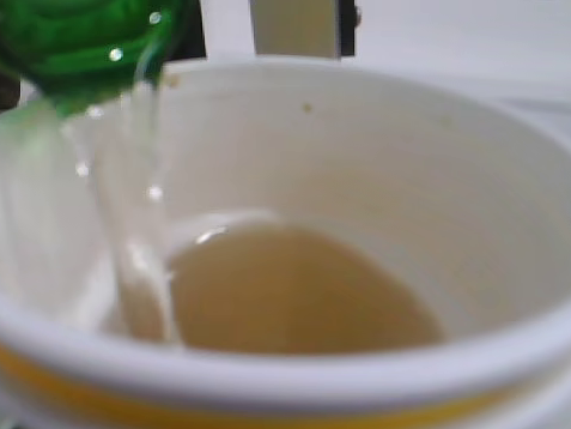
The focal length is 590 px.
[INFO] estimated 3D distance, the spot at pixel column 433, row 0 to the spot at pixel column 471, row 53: 15.8 centimetres
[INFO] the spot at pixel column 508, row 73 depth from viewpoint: 41.6 centimetres
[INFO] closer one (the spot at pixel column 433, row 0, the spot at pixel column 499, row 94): the spot at pixel column 499, row 94
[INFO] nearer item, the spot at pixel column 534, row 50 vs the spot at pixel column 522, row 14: the spot at pixel column 534, row 50
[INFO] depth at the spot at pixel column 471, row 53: 45.4 centimetres
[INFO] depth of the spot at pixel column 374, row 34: 50.0 centimetres
